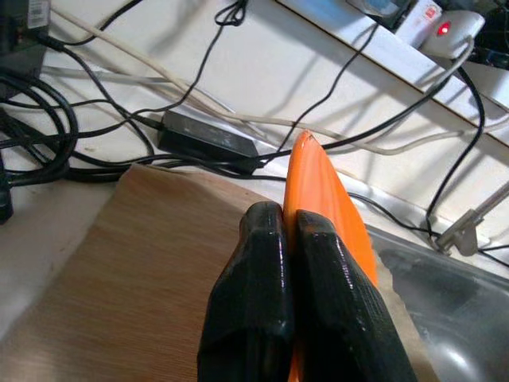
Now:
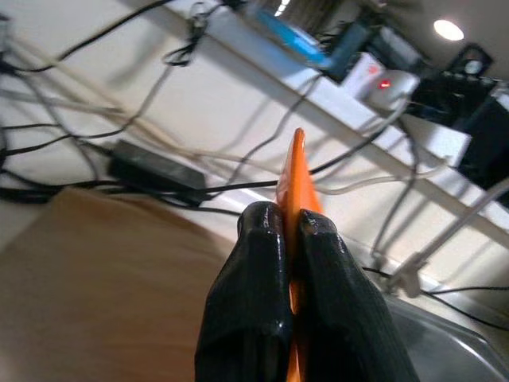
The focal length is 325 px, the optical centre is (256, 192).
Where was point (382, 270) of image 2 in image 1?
[433, 229]
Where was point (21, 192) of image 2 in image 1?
[91, 171]
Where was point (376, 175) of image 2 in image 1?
[431, 131]
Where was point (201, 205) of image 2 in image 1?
[254, 173]
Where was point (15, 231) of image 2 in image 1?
[93, 212]
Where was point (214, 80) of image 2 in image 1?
[261, 39]
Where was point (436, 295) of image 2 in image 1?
[486, 252]
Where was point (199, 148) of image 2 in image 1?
[246, 114]
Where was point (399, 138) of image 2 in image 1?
[461, 89]
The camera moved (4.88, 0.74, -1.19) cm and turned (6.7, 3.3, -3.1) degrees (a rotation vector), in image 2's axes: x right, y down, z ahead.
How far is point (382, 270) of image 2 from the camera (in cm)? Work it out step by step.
In image 1: (433, 229)
Lens distortion: small
With the camera's turn undone = (433, 229) rotated by (-6.7, -3.3, 3.1) degrees = (410, 276)
Shift in x = 410 - 382 = 28 px
Pixels from centre = 410 - 256 = 154 px
Depth = (focal length * move right - pixels from centre * move ahead) / shift = (325 * 4.88 - 154 * (-1.19)) / 28 = (1586 - (-183.26)) / 28 = 1769.26 / 28 = 63.2 cm
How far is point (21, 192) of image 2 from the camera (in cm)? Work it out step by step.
In image 1: (91, 171)
Lens distortion: small
With the camera's turn undone = (91, 171) rotated by (-6.7, -3.3, 3.1) degrees = (68, 199)
Shift in x = 68 - 21 = 47 px
Pixels from centre = 68 - 256 = -188 px
Depth = (focal length * move right - pixels from centre * move ahead) / shift = (325 * 4.88 - (-188) * (-1.19)) / 47 = (1586 - 223.72) / 47 = 1362.28 / 47 = 29.0 cm
